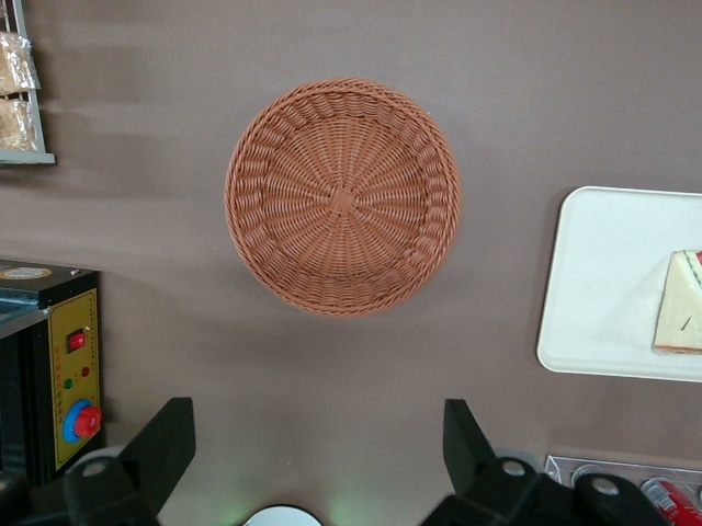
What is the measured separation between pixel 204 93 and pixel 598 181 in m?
0.534

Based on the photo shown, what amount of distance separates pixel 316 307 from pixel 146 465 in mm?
443

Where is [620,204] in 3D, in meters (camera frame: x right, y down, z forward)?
(0.356, -0.086, 0.565)

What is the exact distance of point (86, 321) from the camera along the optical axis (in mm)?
594

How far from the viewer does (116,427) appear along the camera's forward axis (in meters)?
0.670

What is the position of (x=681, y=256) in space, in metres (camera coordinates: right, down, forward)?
(0.444, -0.016, 0.572)

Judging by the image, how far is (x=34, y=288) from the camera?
0.514 meters

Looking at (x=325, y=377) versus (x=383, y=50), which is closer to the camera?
(x=383, y=50)

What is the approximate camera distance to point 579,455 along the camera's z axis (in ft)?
2.133

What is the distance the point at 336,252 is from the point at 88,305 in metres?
0.358

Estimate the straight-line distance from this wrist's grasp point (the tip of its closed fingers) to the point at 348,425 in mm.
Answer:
527

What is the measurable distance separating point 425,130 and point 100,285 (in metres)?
0.507

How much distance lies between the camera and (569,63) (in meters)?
0.532

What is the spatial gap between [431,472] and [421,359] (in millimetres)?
193

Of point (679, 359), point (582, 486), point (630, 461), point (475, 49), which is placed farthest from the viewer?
point (630, 461)

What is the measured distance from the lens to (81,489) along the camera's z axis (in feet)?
0.318

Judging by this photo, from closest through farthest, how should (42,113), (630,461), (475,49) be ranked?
(475,49), (42,113), (630,461)

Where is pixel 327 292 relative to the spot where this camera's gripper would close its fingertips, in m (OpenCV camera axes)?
(-0.024, -0.021, 0.413)

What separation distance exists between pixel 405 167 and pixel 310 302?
21.6 centimetres

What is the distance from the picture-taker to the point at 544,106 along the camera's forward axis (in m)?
0.545

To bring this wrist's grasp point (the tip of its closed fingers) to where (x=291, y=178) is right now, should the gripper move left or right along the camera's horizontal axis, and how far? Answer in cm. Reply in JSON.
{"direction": "left", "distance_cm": 7.1}

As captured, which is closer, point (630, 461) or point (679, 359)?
point (679, 359)

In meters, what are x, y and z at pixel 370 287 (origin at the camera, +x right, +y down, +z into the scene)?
(0.022, 0.026, 0.579)

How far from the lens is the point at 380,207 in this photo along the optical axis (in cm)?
56.7

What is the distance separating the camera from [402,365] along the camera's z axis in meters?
0.630

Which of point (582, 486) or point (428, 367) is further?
point (428, 367)

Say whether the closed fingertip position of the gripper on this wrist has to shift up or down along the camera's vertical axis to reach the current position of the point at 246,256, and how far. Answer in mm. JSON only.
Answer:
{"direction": "up", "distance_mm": 67}
